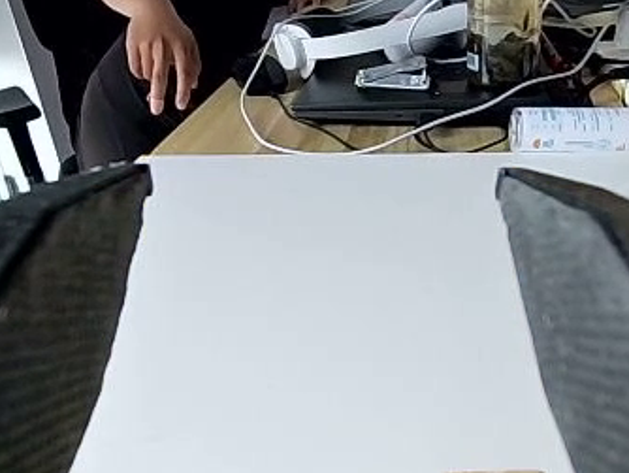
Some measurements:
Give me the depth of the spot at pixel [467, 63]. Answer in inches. 22.4 inches.
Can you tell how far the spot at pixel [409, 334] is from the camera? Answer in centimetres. Roughly 31.6 centimetres from the viewpoint.
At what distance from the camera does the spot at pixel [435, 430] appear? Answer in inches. Roughly 10.3 inches from the viewpoint.
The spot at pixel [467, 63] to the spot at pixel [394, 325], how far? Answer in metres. They're about 0.354 metres apart.
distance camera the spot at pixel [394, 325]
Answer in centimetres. 32.4 centimetres, roughly.
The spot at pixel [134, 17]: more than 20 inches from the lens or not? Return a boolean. True
